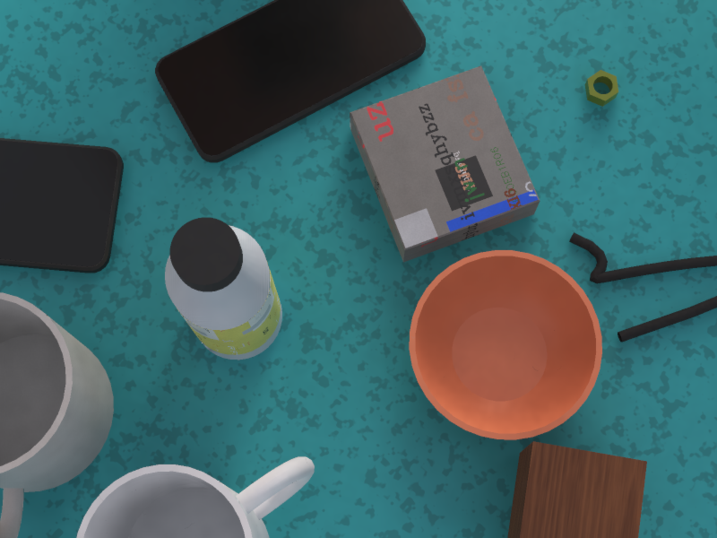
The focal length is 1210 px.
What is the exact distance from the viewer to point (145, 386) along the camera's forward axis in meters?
0.635

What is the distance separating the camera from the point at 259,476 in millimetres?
623

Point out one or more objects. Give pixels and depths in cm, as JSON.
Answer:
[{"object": "mug", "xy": [190, 503], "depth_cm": 61.6}, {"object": "nut", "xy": [605, 80], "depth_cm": 67.0}, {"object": "box", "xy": [443, 163], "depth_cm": 63.7}, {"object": "phone", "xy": [282, 67], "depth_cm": 67.0}]

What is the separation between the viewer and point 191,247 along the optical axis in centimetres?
51.7

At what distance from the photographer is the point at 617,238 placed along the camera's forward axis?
65.2cm

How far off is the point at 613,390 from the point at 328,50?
24.1 cm

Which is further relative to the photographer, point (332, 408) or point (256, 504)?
point (332, 408)

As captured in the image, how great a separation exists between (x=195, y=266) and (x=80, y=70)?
217mm

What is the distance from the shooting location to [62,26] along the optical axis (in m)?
0.687

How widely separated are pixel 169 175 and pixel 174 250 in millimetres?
155

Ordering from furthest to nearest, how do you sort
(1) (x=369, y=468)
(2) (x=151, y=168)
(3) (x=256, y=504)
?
(2) (x=151, y=168), (1) (x=369, y=468), (3) (x=256, y=504)

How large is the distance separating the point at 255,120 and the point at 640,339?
238 millimetres

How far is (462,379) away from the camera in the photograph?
63.0 cm

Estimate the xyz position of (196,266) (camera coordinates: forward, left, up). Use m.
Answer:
(0.515, 0.069, 0.001)

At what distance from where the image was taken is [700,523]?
61.4 cm

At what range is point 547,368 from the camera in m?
0.630

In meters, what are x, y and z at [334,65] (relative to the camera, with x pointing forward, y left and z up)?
(0.670, 0.013, 0.112)

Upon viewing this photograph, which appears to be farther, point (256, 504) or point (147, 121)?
point (147, 121)
